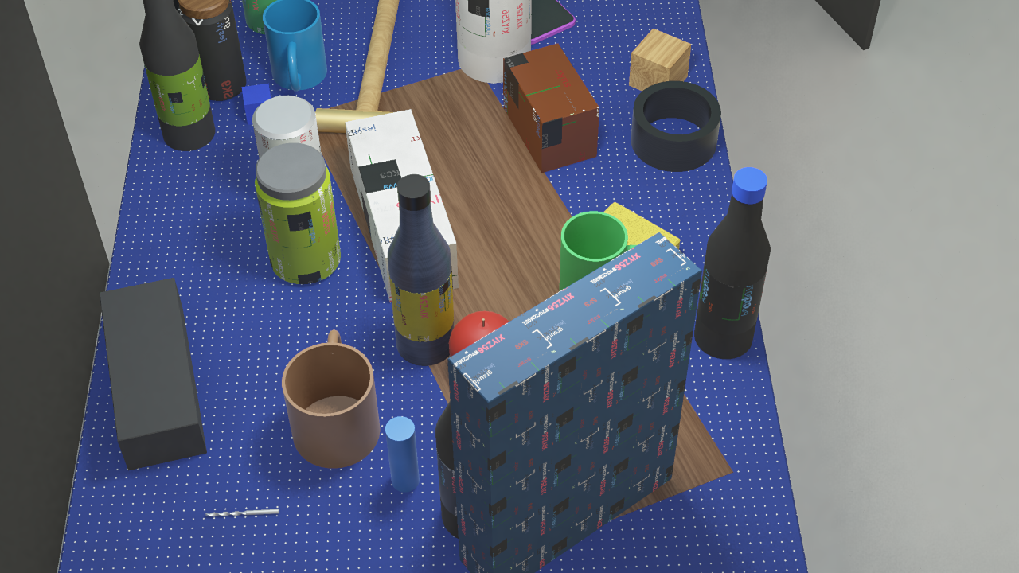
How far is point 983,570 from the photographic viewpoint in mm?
2098

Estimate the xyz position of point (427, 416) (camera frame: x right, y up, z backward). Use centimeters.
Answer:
(-8.0, -12.8, -145.8)

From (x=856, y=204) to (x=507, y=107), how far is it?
1.022 metres

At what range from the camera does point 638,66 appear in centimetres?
173.0

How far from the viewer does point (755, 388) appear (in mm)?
1478

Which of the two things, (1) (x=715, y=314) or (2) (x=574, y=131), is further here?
(2) (x=574, y=131)

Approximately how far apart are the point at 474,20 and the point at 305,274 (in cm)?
37.0

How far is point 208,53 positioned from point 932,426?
1.232 m

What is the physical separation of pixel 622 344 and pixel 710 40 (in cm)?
175.0

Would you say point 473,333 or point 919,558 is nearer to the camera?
point 473,333

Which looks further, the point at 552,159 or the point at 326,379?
the point at 552,159

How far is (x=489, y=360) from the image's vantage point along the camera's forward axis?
1118mm

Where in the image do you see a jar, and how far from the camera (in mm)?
[298,212], 1475 mm

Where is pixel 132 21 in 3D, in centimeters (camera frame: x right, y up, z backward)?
(-72.5, 51.1, -286.2)

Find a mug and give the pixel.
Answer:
(295, 44)

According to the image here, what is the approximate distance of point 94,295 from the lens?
2362 millimetres

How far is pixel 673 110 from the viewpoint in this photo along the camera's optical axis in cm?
171.5

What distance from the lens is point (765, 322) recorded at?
2.383m

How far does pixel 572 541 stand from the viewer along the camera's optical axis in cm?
135.6
